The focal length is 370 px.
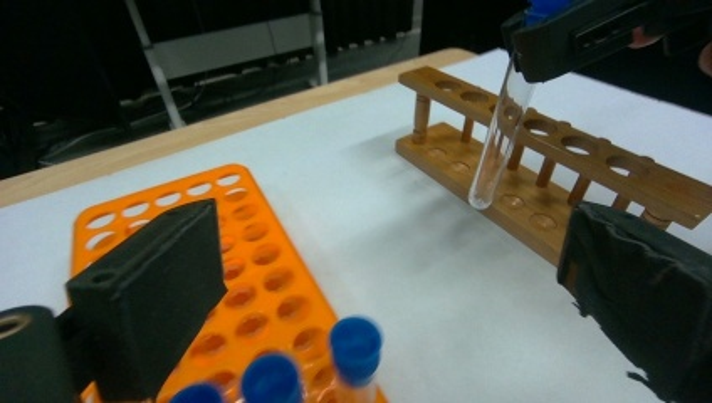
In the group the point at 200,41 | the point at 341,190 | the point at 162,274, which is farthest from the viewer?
the point at 200,41

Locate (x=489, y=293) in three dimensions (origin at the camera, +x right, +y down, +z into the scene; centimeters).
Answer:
(9.3, 6.3, 25.3)

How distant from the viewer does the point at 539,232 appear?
275 millimetres

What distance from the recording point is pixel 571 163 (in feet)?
0.748

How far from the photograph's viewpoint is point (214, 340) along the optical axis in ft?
0.597

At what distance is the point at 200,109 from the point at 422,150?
177.6 centimetres

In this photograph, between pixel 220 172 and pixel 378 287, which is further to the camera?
pixel 220 172

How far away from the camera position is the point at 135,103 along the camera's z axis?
1976 mm

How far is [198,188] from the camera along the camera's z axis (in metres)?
0.310

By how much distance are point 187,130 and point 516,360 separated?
0.458 meters

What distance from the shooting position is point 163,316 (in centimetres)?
6.8

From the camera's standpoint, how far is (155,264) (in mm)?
65

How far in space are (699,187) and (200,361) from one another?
10.96 inches

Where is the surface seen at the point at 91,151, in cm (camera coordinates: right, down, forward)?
(-116.6, -22.2, 159.5)

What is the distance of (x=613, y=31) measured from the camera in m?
0.138

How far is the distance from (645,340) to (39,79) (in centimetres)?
200.1

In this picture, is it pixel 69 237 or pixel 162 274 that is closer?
pixel 162 274
